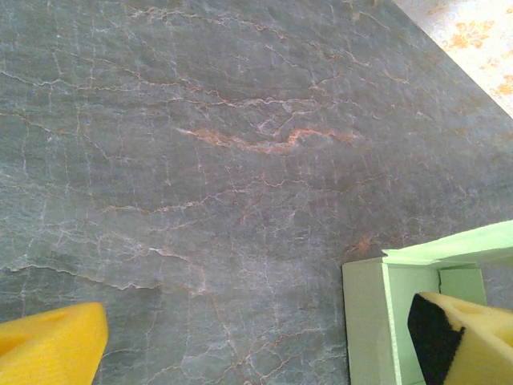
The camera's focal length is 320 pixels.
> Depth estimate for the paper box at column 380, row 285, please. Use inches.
8.8 inches
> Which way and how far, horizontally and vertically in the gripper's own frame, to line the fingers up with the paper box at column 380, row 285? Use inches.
3.5 inches to the right / 3.3 inches down
